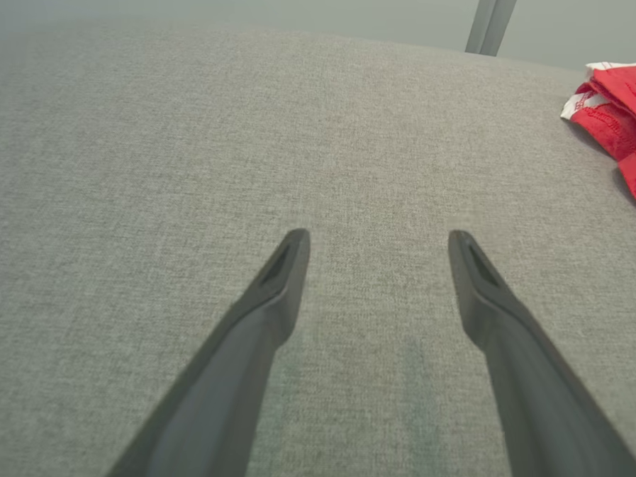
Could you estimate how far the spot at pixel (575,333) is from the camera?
approximately 136 mm
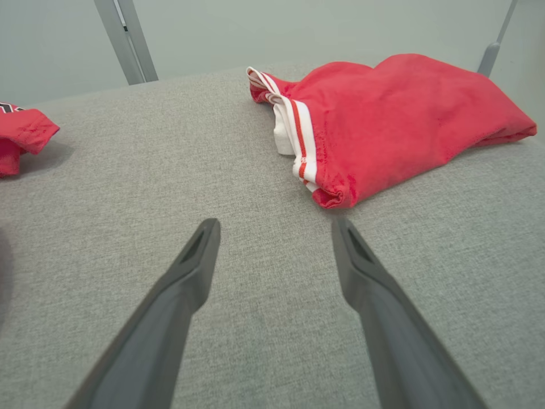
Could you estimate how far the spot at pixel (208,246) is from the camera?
approximately 90 mm
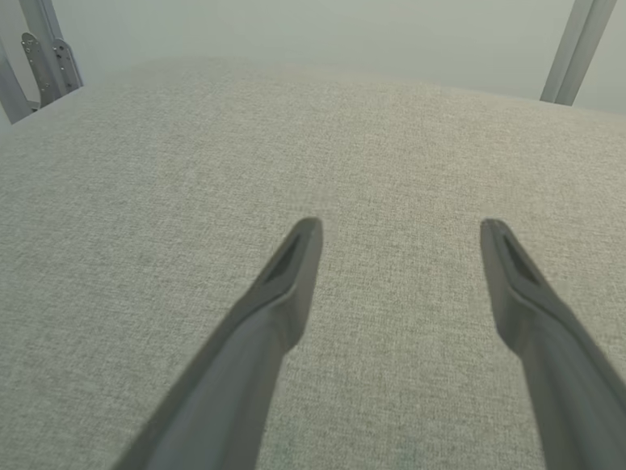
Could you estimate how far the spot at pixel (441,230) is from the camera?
approximately 233 mm
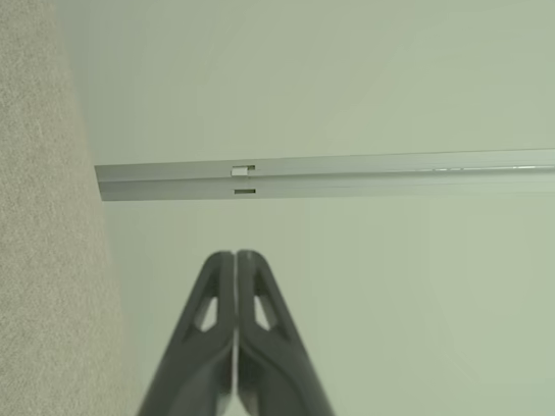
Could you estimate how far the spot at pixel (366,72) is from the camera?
approximately 726 mm
